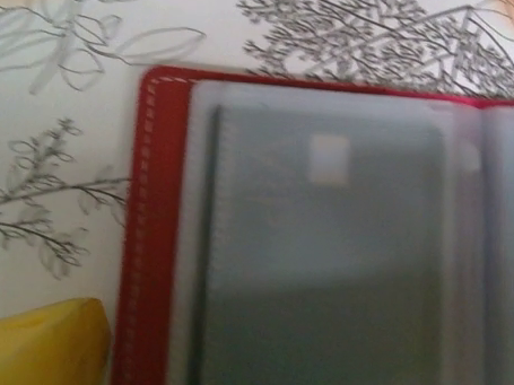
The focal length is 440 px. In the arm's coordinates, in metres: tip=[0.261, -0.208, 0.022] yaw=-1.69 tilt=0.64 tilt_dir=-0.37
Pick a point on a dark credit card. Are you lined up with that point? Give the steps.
Dark credit card: at (325, 268)
Spot straight below the gripper: (321, 310)
Offset right in the image ≈ 0.001 m
Offset up in the image ≈ 0.009 m
Image right, in the arm's axes = (cos(yaw), sin(yaw)) = (cos(-1.69), sin(-1.69)) = (-0.119, -0.993)
Image up, in the arm's axes = (-sin(yaw), cos(yaw)) = (0.993, -0.119)
Move = offset right × image right + offset up × image up = 0.001 × (-0.119, -0.993) + 0.009 × (0.993, -0.119) = (0.009, -0.002) m
New position = tip + move = (0.261, -0.208) + (0.009, -0.002) = (0.270, -0.210) m
Length of the move = √(0.009² + (-0.002)²) = 0.009 m
Lined up (within 0.02 m)? 0.009 < 0.02, so yes
